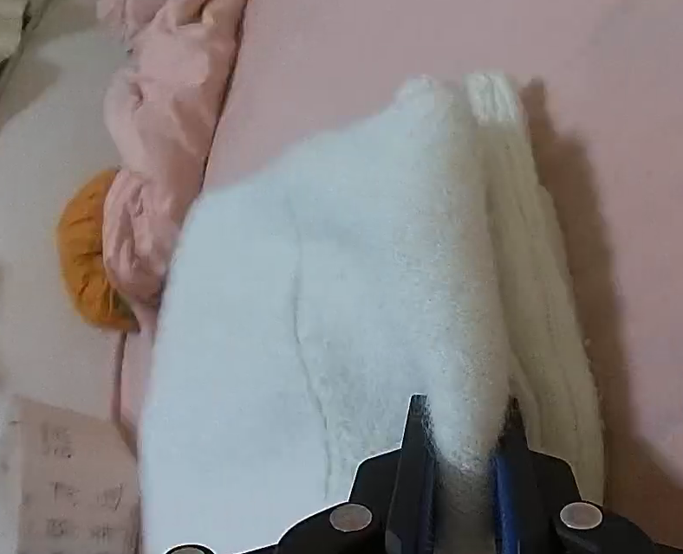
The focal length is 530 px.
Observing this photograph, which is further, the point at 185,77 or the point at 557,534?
the point at 185,77

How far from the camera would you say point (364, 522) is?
0.075 meters

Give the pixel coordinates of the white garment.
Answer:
[333, 305]

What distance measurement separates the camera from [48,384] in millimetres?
1133

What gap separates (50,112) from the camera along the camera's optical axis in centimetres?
137.5

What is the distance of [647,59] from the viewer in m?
0.080

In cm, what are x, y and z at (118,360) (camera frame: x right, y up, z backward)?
(-56.5, -20.1, -123.8)

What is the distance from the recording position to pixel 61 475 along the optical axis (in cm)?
78.5

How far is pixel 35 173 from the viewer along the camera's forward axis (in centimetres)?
129.6

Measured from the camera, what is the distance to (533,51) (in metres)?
0.112

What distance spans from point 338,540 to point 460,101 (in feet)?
0.329

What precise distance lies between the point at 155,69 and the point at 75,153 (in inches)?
33.80

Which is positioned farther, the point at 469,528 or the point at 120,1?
the point at 120,1

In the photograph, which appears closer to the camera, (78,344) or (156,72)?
(156,72)

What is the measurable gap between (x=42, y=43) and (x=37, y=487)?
1359 mm

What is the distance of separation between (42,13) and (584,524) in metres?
1.978

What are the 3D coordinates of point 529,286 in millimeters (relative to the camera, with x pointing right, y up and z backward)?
(38, -2, -105)

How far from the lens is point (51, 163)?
4.363ft
